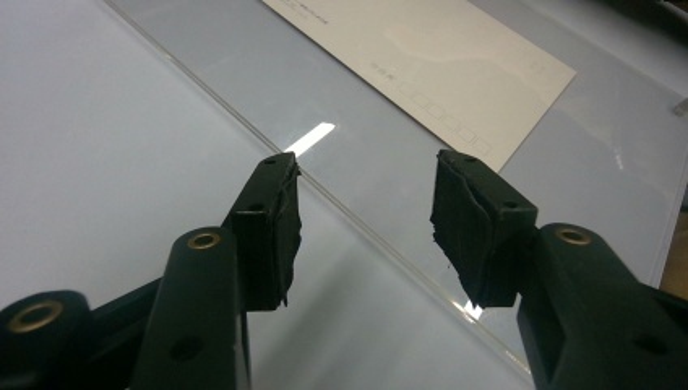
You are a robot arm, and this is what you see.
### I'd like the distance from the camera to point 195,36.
19.1 cm

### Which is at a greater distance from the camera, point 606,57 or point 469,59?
Point 606,57

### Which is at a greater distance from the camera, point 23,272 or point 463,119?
Point 463,119

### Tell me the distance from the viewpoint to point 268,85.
18.3 cm

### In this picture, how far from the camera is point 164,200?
13.9 cm

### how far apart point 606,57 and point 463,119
16.5 cm

